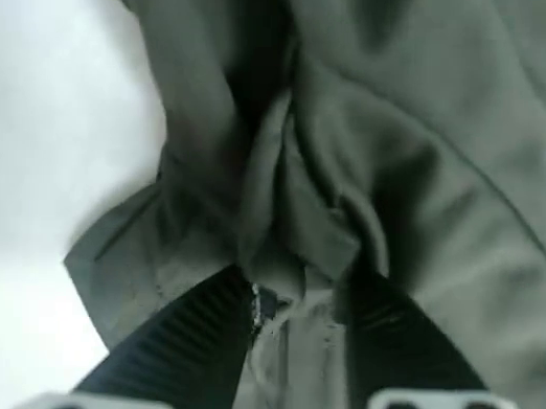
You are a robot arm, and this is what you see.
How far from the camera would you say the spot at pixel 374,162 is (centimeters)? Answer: 11.4 centimeters
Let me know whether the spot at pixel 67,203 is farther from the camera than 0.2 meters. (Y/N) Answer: N
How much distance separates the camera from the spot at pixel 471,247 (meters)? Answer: 0.118 meters
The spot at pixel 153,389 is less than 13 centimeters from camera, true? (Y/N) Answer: Y
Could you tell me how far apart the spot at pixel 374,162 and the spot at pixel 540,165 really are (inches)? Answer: 1.6 inches
